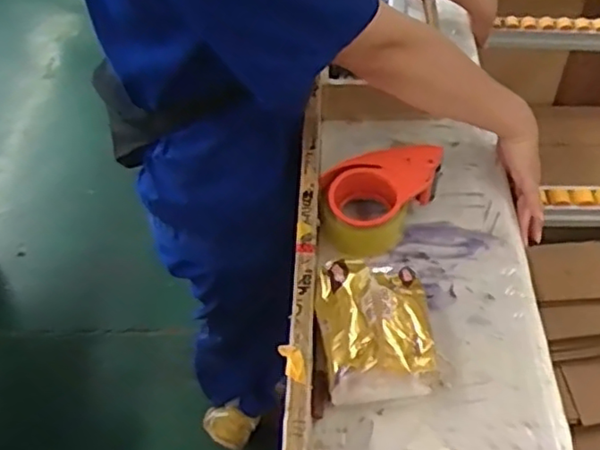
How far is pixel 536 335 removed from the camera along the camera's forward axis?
64.2 cm

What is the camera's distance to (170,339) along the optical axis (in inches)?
69.49

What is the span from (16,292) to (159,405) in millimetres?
731

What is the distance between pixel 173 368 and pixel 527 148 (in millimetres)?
1239

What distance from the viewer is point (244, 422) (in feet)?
4.42

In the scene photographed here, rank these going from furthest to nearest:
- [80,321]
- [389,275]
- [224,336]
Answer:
1. [80,321]
2. [224,336]
3. [389,275]

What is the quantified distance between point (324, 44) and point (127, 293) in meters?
1.72

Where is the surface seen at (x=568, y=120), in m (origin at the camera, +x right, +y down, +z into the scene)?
(0.611, -0.239, 1.421)

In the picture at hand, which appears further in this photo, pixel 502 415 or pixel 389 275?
pixel 389 275

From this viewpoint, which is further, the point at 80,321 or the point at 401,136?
the point at 80,321

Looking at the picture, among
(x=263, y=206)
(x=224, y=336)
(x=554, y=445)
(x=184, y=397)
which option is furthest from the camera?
(x=184, y=397)

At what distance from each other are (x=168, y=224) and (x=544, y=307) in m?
0.78

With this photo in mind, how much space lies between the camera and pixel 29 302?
7.016 ft

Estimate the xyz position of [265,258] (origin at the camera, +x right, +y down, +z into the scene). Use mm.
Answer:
(-50, 48, 934)

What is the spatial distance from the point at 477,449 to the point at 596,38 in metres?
0.80

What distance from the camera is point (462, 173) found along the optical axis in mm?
787

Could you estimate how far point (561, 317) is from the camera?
122.8 cm

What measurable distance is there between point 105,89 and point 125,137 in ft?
0.21

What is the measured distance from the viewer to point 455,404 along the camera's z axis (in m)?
0.60

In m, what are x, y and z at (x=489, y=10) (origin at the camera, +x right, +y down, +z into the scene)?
(0.294, -0.333, 0.979)

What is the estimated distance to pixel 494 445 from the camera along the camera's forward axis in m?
0.57

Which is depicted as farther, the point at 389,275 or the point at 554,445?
the point at 389,275

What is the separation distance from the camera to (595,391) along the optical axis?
119.6 centimetres
